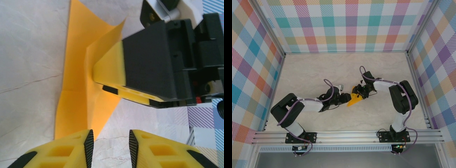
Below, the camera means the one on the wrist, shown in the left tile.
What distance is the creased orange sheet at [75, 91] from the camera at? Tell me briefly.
I'd say 14 cm.
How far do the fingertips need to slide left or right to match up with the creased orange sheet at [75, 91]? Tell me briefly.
Maybe 4 cm to the left.
